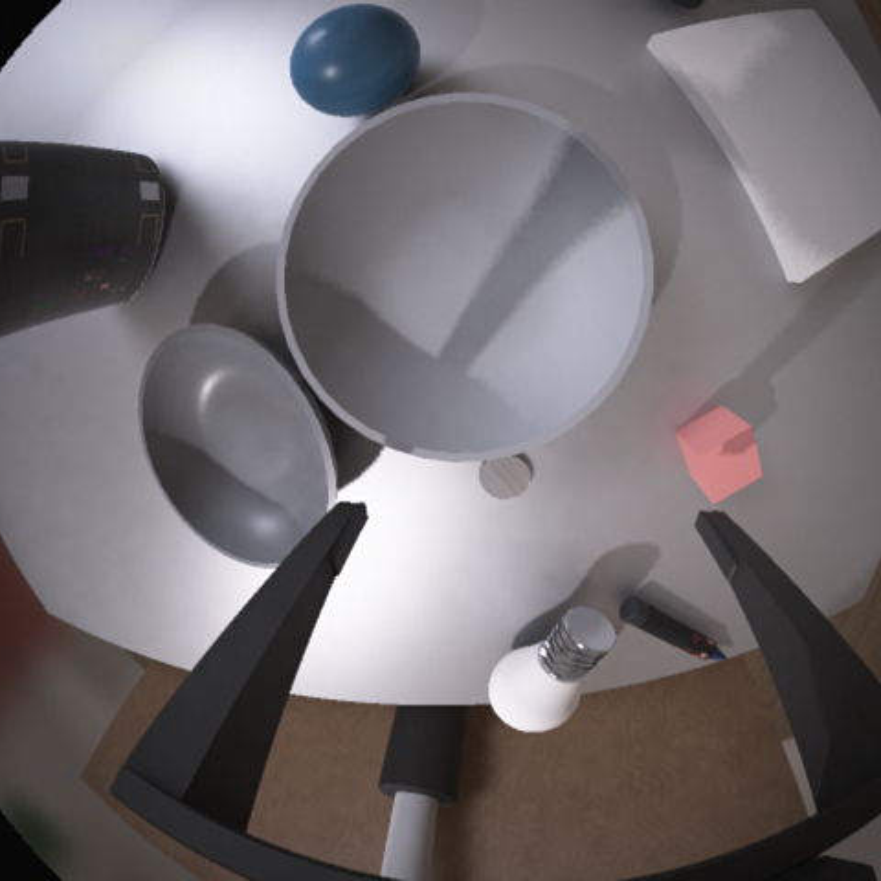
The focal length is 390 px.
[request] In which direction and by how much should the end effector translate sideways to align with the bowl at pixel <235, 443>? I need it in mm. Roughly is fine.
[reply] left: 124
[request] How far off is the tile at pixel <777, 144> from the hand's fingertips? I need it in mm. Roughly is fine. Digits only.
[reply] 153
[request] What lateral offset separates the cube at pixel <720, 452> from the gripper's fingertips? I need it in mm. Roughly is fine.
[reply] right: 62
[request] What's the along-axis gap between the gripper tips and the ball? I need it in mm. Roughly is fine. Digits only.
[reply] 7
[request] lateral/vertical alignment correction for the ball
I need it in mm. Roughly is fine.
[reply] left: 48, then up: 126
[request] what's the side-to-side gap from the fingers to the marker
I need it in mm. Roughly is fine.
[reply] right: 72
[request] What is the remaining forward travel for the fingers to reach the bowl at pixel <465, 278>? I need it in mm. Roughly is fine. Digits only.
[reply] 37
